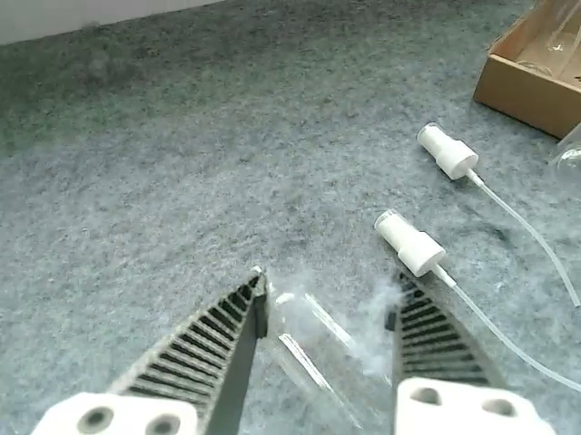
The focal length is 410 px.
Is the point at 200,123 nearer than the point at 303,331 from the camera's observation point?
No

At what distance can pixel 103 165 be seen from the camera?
1.007 ft

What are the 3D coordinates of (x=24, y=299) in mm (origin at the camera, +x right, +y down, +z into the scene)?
(-160, 50, 247)

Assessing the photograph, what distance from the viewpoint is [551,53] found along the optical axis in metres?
0.364

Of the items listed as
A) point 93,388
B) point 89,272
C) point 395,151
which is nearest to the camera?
point 93,388

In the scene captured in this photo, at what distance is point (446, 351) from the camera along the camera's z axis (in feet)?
0.302

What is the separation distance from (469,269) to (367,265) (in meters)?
0.061

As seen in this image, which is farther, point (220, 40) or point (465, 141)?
point (220, 40)

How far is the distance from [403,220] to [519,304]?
8.0cm

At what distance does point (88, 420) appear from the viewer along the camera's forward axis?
72mm

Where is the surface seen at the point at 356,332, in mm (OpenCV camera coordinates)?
(37, 65, 229)

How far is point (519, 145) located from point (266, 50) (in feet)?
0.757

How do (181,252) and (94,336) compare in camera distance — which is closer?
(94,336)

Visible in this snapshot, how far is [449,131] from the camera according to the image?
0.314 meters

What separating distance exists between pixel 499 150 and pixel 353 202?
0.119 m

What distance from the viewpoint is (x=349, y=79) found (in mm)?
354

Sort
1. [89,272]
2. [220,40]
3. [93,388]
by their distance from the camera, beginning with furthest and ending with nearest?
[220,40] > [89,272] > [93,388]

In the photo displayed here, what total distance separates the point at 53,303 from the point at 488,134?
32.0 centimetres

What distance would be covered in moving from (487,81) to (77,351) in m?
0.333

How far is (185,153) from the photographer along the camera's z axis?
0.311m

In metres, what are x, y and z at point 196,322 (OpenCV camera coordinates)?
(-0.024, 0.027, 0.105)

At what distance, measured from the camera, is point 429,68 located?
359 millimetres

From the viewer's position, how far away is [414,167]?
295 mm
